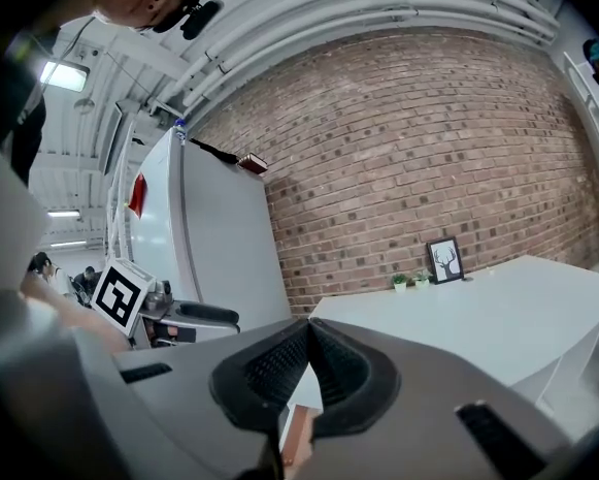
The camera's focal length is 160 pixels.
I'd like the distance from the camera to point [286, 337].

roughly 7.9 centimeters

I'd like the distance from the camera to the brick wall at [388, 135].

roughly 64.3 centimeters

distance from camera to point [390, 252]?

roughly 68.7 centimeters

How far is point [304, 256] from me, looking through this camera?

roughly 86.8 centimeters

